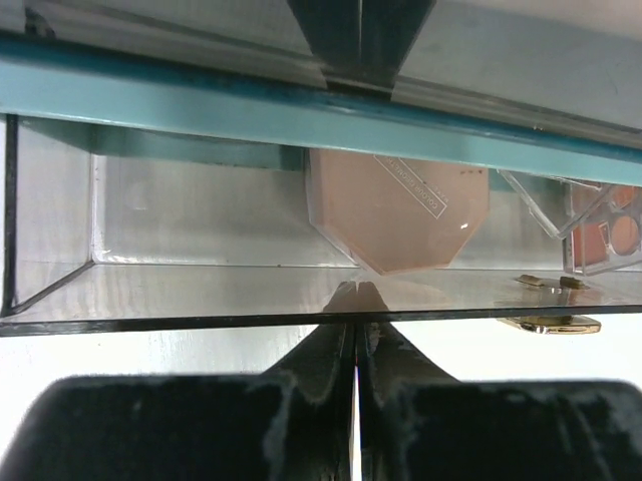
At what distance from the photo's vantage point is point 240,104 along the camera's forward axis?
0.098 m

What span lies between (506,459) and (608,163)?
0.129 metres

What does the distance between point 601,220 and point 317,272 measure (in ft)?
0.442

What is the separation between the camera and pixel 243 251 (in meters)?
0.176

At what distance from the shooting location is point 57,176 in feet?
0.497

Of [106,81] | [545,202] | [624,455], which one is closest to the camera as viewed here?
[624,455]

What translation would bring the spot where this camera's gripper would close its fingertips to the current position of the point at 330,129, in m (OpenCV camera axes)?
(-0.010, -0.046, -0.043)

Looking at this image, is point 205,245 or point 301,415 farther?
point 205,245

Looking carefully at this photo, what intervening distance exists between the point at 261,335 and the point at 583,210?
15.6 centimetres

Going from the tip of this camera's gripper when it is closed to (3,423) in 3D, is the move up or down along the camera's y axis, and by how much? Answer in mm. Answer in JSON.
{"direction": "down", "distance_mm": 43}

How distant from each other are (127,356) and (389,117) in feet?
0.421

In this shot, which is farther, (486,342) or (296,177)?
(486,342)

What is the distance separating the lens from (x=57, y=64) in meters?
0.088

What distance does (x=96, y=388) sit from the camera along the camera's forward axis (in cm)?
3.5

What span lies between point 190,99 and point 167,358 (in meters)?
0.110

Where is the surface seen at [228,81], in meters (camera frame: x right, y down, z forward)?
(-0.020, -0.035, 0.097)

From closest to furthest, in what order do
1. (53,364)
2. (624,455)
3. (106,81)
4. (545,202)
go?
(624,455)
(106,81)
(53,364)
(545,202)

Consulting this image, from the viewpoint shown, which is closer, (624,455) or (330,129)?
(624,455)

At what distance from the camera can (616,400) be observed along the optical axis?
31 millimetres

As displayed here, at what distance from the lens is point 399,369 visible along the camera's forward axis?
0.078 meters

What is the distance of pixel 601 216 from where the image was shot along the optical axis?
0.623 feet

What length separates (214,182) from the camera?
6.72 inches

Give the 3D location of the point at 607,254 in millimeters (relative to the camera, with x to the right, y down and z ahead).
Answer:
(136, 6, 193)

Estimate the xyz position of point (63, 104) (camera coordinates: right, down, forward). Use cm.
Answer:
(-5.1, -2.7, 9.2)

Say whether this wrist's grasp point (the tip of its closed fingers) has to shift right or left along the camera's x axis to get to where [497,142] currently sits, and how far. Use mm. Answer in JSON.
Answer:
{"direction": "right", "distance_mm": 36}

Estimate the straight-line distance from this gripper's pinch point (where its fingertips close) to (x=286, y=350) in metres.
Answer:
0.049

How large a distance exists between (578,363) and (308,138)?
0.663 ft
